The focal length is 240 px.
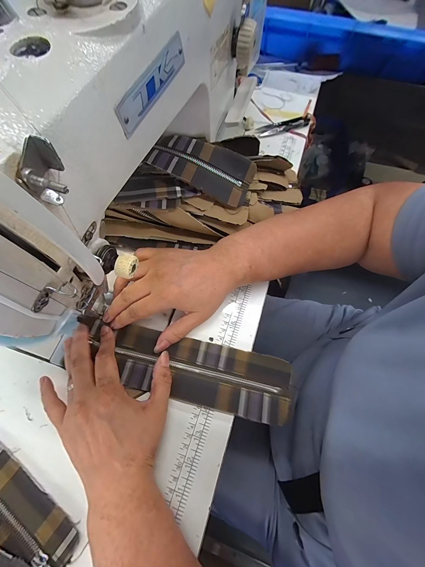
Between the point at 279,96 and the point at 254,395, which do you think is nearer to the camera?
the point at 254,395

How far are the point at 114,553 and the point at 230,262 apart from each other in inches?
10.45

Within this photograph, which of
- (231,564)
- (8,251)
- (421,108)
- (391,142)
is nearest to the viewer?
(8,251)

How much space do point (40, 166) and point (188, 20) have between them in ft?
0.744

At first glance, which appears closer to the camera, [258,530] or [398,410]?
[398,410]

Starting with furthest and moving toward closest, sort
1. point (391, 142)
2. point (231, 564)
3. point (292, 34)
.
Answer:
point (391, 142)
point (231, 564)
point (292, 34)

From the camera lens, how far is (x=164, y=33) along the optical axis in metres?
0.240

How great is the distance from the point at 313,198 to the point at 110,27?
0.794m

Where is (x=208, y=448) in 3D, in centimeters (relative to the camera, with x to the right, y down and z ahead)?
(-0.5, 17.4, 25.3)

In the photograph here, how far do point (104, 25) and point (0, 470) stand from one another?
0.388 metres

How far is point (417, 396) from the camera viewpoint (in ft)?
0.632

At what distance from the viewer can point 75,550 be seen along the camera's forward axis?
0.221 metres

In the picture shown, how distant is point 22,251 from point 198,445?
9.56 inches

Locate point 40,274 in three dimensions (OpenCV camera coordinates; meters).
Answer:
(-0.105, -0.005, 0.147)

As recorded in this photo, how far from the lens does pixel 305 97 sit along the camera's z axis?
0.468 metres

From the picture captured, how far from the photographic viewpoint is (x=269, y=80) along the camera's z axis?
0.486m

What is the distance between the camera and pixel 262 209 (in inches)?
13.18

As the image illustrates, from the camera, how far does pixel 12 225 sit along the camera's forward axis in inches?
4.86

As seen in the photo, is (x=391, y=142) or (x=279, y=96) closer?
(x=279, y=96)

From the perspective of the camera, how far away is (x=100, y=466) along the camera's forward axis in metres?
0.213

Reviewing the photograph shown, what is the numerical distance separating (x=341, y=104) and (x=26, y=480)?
866 mm

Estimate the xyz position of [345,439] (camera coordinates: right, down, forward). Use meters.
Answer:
(0.121, 0.141, 0.218)

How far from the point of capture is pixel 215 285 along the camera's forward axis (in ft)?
0.903
